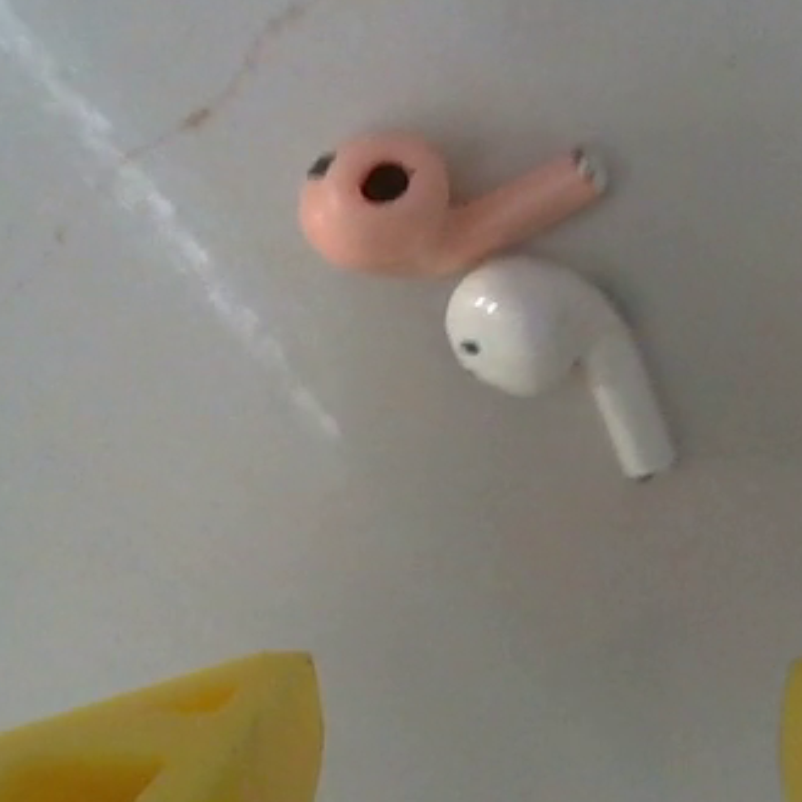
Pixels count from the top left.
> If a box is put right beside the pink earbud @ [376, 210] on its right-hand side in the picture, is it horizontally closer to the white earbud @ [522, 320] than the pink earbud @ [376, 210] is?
Yes
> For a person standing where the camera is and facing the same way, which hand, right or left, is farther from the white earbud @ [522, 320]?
Left
